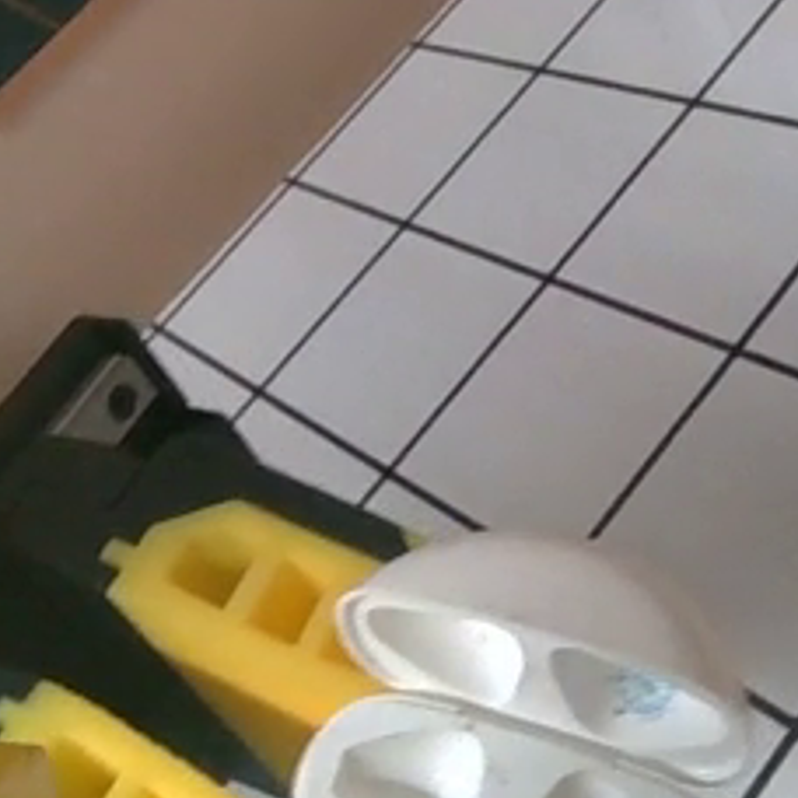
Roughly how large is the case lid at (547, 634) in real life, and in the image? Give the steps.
True size ≈ 4.1 cm
Opposite edges: (368, 579), (742, 695)
Apparent size = sqrt((742 - 368)^2 + (695 - 579)^2) = 392 px
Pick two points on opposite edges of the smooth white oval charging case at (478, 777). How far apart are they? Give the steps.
True size ≈ 4.2 cm
Opposite edges: (304, 763), (694, 795)
Apparent size = sqrt((694 - 304)^2 + (795 - 763)^2) = 391 px
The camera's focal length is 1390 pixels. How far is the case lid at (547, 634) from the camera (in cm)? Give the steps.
Depth = focal length * true size / apparent size = 1390 * 4.1 / 392 = 14.5 cm
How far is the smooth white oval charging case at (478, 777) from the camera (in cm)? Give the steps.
Depth = focal length * true size / apparent size = 1390 * 4.2 / 391 = 14.9 cm
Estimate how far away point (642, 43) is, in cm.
62.7
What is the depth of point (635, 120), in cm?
59.3
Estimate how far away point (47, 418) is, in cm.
20.2
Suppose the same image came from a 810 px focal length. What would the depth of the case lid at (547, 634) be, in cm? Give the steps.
Depth = focal length * true size / apparent size = 810 * 4.1 / 392 = 8.5 cm
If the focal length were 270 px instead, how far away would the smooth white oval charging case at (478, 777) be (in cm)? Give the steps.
Depth = focal length * true size / apparent size = 270 * 4.2 / 391 = 2.9 cm
